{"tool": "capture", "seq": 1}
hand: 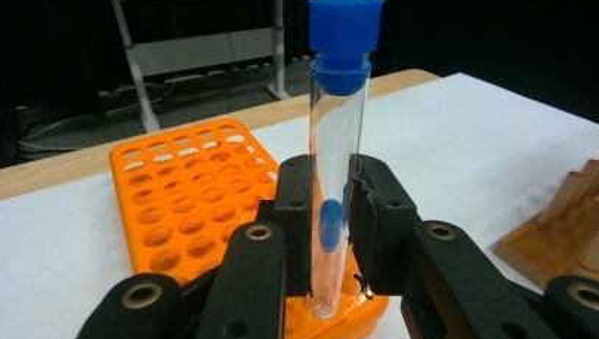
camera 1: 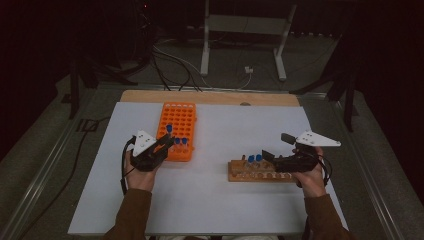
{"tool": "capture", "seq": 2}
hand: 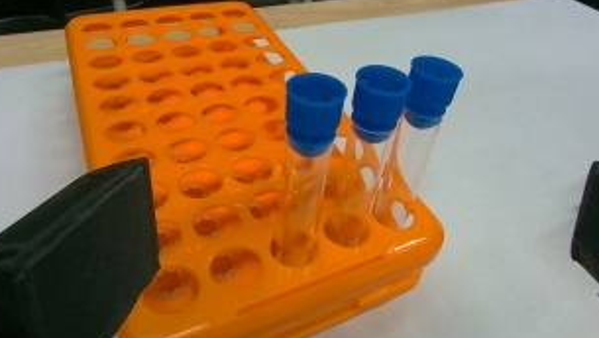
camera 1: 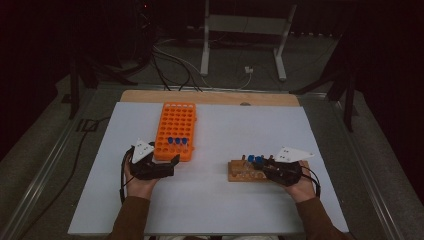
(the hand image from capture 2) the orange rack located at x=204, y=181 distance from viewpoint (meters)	0.19
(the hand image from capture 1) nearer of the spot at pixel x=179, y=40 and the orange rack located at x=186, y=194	orange rack located at x=186, y=194
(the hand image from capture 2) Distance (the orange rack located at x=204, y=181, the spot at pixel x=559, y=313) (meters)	0.18
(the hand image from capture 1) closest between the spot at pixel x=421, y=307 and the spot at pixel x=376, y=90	spot at pixel x=421, y=307
